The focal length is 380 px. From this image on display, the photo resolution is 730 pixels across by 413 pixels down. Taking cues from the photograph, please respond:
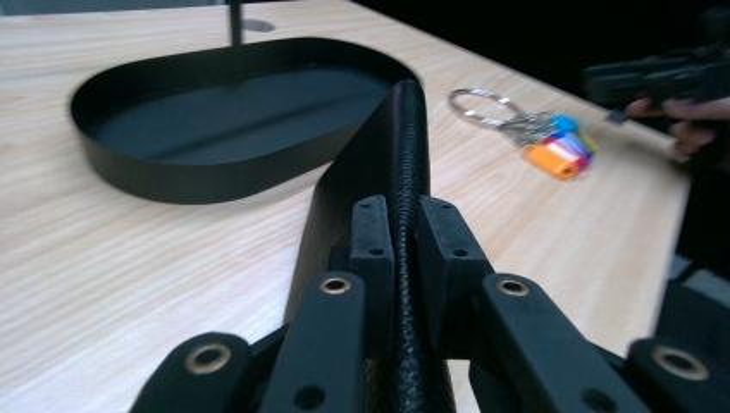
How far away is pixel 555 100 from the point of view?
1.612 feet

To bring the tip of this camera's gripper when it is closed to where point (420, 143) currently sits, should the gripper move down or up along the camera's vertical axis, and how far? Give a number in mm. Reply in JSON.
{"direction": "up", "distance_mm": 36}

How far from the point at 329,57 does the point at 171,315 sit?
1.078 ft

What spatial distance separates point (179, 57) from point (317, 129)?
0.13 metres

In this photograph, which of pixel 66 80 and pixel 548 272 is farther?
pixel 66 80

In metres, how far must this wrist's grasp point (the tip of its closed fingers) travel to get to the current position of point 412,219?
0.01

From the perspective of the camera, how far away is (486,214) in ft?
0.91

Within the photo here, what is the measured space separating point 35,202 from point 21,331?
8.5 centimetres

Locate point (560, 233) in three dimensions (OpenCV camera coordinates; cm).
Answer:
(14.5, 1.9, 27.6)

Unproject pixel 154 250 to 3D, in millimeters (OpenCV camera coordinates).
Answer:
(-113, 23, 198)

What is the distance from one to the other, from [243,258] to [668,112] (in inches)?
15.65

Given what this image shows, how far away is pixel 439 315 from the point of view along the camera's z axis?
80 mm

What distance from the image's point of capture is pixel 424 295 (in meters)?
0.09

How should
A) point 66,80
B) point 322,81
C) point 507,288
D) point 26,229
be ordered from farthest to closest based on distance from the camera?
point 322,81 > point 66,80 > point 26,229 > point 507,288

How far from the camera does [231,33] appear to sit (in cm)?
32.0

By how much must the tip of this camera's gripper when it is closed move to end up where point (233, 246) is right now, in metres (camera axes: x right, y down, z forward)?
(-0.084, 0.015, 0.097)

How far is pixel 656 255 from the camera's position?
0.28 meters

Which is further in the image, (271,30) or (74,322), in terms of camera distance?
(271,30)

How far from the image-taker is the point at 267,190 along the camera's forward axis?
25.1 centimetres

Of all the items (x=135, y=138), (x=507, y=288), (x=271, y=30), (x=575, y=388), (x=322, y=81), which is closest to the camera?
(x=575, y=388)

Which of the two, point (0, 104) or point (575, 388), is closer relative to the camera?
point (575, 388)

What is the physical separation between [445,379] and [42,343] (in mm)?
170

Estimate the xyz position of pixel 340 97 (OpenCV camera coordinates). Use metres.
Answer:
(-0.025, -0.110, 0.375)

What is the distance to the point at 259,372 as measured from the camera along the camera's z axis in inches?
2.46

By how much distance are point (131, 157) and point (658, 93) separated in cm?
42.0

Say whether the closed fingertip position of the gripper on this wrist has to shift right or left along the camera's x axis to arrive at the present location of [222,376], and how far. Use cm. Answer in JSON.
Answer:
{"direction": "left", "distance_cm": 3.0}

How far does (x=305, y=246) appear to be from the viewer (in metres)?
0.21
